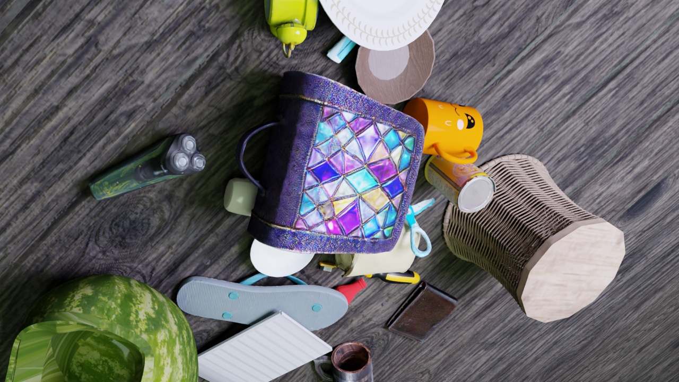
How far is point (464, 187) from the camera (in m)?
0.724
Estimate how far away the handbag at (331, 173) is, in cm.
61.9
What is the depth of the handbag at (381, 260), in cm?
78.5
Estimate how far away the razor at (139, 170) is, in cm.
60.3
